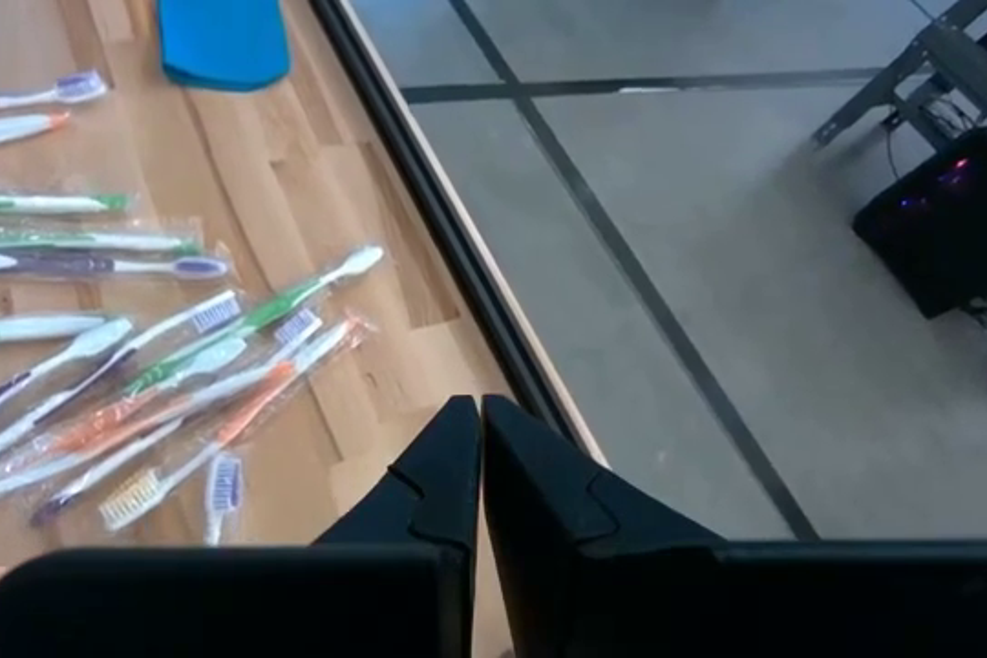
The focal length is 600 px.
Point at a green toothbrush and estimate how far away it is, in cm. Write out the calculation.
Pixel: (366, 256)
Opposite edges: (126, 392), (383, 248)
Apparent size = sqrt((383 - 126)**2 + (392 - 248)**2) = 295 px
Real size ~ 18.5 cm
Distance from the camera = focal length * real size / apparent size = 600 * 18.5 / 295 = 37.6 cm
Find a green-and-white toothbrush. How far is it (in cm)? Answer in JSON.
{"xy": [44, 326], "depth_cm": 32.8}
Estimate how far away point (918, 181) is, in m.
2.10
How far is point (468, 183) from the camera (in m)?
1.75
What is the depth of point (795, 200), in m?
2.28
